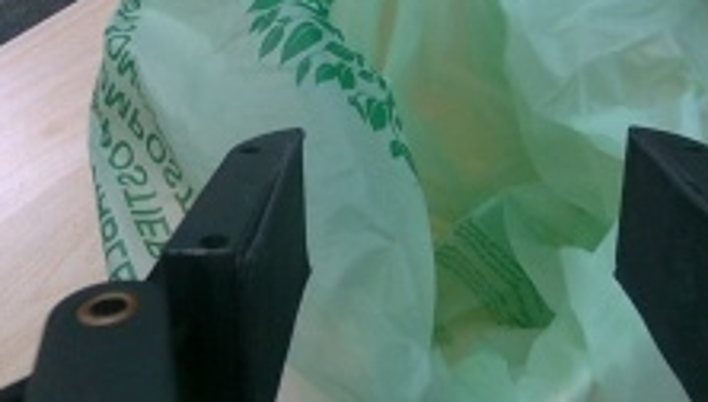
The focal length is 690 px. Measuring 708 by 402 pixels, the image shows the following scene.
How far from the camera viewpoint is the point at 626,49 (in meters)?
0.158

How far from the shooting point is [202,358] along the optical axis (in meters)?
0.078

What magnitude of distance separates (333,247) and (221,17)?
81 millimetres

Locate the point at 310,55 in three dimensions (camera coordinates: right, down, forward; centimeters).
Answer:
(-0.9, -3.2, 15.3)

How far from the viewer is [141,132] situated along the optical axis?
0.181 m

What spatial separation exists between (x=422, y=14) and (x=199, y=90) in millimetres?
74

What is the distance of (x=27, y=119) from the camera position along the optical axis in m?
0.381

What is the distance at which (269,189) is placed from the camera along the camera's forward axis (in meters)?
0.088

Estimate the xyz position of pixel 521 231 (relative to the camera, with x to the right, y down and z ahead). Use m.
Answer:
(0.060, 0.011, 0.247)

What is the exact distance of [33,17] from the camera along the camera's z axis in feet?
4.848

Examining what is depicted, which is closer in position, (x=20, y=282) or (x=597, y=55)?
(x=597, y=55)

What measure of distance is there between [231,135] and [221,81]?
0.048 ft

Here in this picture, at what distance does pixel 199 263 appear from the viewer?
7.4 centimetres

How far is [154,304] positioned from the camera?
0.070m

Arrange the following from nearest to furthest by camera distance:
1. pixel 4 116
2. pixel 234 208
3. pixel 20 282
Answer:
pixel 234 208
pixel 20 282
pixel 4 116

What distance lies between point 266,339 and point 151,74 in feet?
0.360

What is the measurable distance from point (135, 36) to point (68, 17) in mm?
289

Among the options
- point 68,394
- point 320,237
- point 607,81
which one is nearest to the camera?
point 68,394

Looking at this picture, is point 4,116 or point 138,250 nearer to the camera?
point 138,250

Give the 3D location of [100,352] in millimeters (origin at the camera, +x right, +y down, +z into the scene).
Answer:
(-22, 13, 64)

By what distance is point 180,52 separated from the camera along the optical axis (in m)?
0.172

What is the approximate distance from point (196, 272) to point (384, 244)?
0.050 m

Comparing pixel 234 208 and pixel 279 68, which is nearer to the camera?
pixel 234 208
